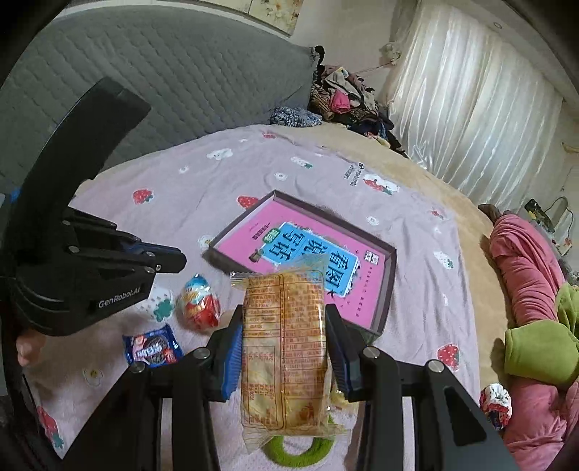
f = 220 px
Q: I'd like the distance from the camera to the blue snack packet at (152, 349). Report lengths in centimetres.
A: 21.0
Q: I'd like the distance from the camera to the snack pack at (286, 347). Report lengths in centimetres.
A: 9.0
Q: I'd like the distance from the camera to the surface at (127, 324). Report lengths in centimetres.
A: 23.3
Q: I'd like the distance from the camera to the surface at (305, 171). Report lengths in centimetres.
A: 64.6
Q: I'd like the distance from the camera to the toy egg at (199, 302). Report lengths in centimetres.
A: 24.6
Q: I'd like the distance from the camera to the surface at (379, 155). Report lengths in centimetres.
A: 111.7
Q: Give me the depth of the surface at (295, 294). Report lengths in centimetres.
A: 10.3
